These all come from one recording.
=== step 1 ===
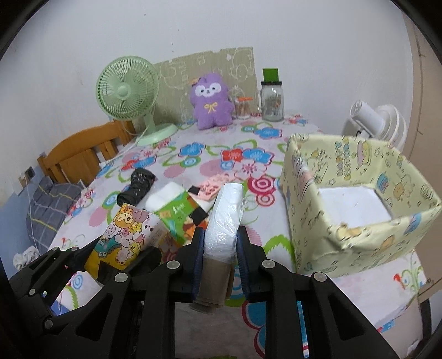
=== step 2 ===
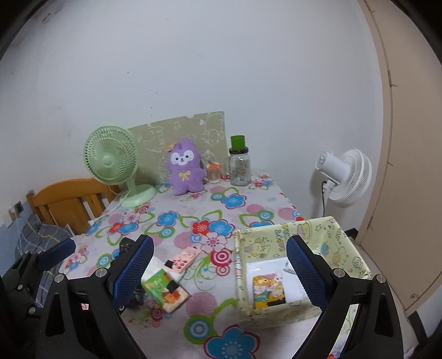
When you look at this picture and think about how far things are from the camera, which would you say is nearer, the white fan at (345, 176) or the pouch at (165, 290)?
pouch
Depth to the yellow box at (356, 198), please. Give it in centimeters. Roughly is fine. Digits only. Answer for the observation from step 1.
21
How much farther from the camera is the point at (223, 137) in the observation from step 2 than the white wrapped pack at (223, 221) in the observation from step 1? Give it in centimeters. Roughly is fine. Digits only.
58
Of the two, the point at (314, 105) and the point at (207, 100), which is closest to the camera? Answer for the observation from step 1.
point at (207, 100)
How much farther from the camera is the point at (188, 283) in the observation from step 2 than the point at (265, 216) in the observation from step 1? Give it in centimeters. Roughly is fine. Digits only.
6
